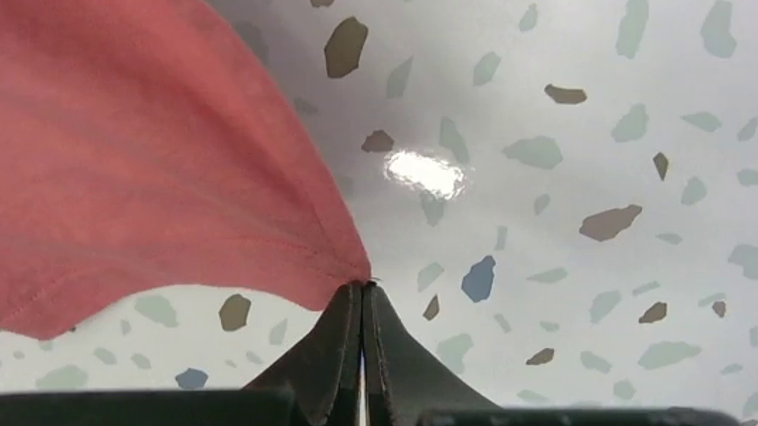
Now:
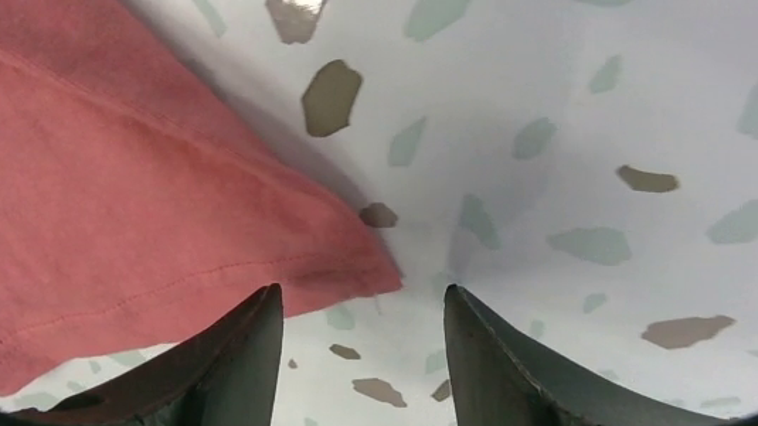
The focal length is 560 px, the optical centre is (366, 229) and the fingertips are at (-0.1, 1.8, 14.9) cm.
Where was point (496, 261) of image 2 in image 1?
[468, 173]
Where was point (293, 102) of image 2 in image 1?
[319, 51]
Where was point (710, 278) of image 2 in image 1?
[619, 172]
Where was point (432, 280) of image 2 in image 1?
[422, 198]
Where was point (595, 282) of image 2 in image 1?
[540, 185]
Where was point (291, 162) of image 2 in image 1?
[315, 100]
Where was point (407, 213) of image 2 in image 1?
[400, 137]
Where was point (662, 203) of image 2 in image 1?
[577, 112]
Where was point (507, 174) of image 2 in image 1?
[470, 98]
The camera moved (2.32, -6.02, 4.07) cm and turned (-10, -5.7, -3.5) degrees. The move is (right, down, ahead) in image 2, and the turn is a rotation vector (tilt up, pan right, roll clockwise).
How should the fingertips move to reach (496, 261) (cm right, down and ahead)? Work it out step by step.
Same point in image 1: (468, 173)
Lens distortion: small
Without the rotation = (468, 173) rotated by (10, 5.7, 3.5) degrees = (538, 77)
Shift in y = 77 - 261 = -184 px
Pixels from centre = 77 - 229 = -152 px
Depth = (focal length * move down - pixels from centre * move ahead) / shift = (560 * (-6.02) - (-152) * 4.07) / (-184) = (-3371.2 - (-618.64)) / (-184) = -2752.56 / (-184) = 15.0 cm
Right of the camera = (x - centre x) * depth / focal length = (496 - 366) * 15.0 / 560 = 3.5 cm
Down from the camera = (y - centre y) * depth / focal length = (261 - 229) * 15.0 / 560 = 0.9 cm
From the fingertips = (right, down, depth) - fingertips = (3.5, 0.9, 15.0) - (-0.1, 1.8, 14.9) = (3.6, -0.9, 0.1) cm
Would the fingertips close on that exact spot? maybe
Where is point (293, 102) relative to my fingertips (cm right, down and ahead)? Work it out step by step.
Same point in image 1: (319, 51)
Lens distortion: small
Without the rotation = (319, 51) rotated by (10, 5.7, 3.5) degrees = (388, -65)
Shift in y = -65 - 102 = -167 px
Pixels from centre = -65 - 229 = -294 px
Depth = (focal length * move down - pixels from centre * move ahead) / shift = (560 * (-6.02) - (-294) * 4.07) / (-167) = (-3371.2 - (-1196.58)) / (-167) = -2174.62 / (-167) = 13.0 cm
Right of the camera = (x - centre x) * depth / focal length = (293 - 366) * 13.0 / 560 = -1.7 cm
Down from the camera = (y - centre y) * depth / focal length = (102 - 229) * 13.0 / 560 = -2.9 cm
From the fingertips = (right, down, depth) - fingertips = (-1.7, -2.9, 13.0) - (-0.1, 1.8, 14.9) = (-1.6, -4.7, -1.9) cm
Would the fingertips close on that exact spot? no
